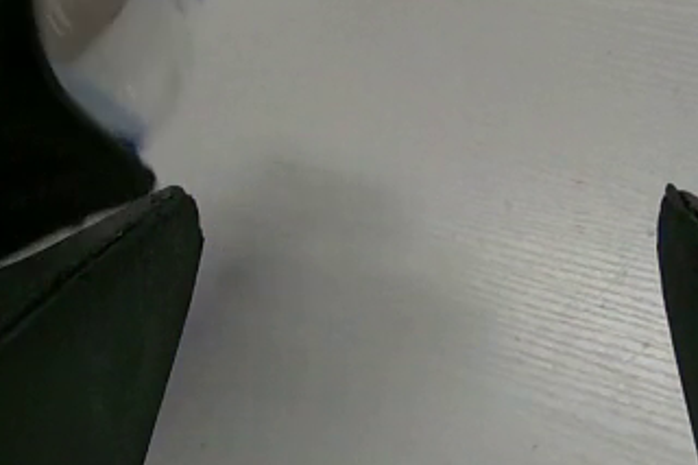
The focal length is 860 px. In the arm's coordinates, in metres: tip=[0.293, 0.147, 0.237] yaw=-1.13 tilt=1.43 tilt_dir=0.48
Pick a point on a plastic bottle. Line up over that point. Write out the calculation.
Plastic bottle: pixel (116, 27)
Where the gripper would land: (607, 438)
Error right in the image ~ -0.273 m
Error up in the image ~ 0.246 m
Image right, in the arm's axes = (cos(yaw), sin(yaw)) = (cos(-1.13), sin(-1.13)) = (0.427, -0.904)
Image up, in the arm's axes = (-sin(yaw), cos(yaw)) = (0.904, 0.427)
Move = error right * image right + error up * image up = -0.273 * (0.427, -0.904) + 0.246 * (0.904, 0.427) = (0.106, 0.352) m
New position = tip + move = (0.293, 0.147) + (0.106, 0.352) = (0.399, 0.499) m
Distance to move = sqrt(0.106**2 + 0.352**2) = 0.368 m
Lined up already (within 0.02 m)? 0.368 >= 0.02, so no
